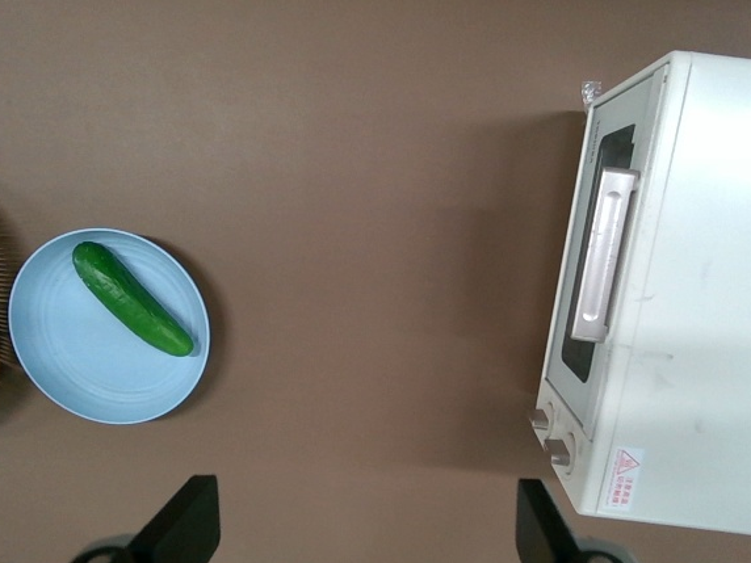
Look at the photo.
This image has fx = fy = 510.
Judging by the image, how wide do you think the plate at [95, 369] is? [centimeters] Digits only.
22.3

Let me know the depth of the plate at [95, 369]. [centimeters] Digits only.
58.7

